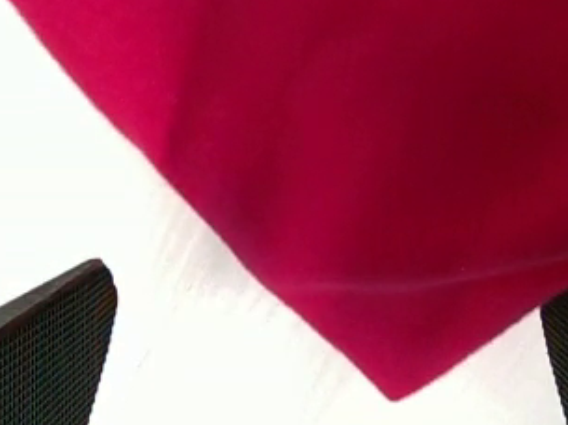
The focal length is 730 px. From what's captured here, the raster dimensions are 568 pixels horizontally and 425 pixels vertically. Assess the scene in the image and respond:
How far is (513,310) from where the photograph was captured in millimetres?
147

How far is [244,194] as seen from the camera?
15.9 cm

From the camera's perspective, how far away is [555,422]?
18.7 cm

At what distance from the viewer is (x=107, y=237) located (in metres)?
0.21

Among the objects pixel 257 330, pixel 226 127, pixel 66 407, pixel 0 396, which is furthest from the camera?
pixel 257 330

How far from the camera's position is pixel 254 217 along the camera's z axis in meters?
0.16

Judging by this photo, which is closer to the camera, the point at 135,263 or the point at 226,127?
the point at 226,127

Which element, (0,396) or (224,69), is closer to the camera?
(0,396)

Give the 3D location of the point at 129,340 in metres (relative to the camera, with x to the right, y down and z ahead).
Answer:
(-0.046, 0.038, 0.223)

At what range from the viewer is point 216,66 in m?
0.14

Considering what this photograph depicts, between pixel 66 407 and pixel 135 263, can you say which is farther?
pixel 135 263

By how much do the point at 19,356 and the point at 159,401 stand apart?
128 mm

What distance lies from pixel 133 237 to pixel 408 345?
0.08 metres

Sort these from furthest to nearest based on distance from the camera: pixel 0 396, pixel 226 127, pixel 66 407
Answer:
1. pixel 226 127
2. pixel 66 407
3. pixel 0 396

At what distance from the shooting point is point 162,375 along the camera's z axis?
0.23 m

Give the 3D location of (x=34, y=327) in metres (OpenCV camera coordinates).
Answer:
(-0.038, 0.017, 0.114)

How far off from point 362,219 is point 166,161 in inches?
1.76

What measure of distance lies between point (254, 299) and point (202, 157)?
0.06m

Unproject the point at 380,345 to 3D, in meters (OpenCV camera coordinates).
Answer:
(0.022, 0.030, 0.167)

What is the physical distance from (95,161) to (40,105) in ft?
0.07

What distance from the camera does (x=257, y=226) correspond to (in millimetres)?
161

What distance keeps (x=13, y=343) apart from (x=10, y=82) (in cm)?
10.7

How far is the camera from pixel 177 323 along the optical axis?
213mm
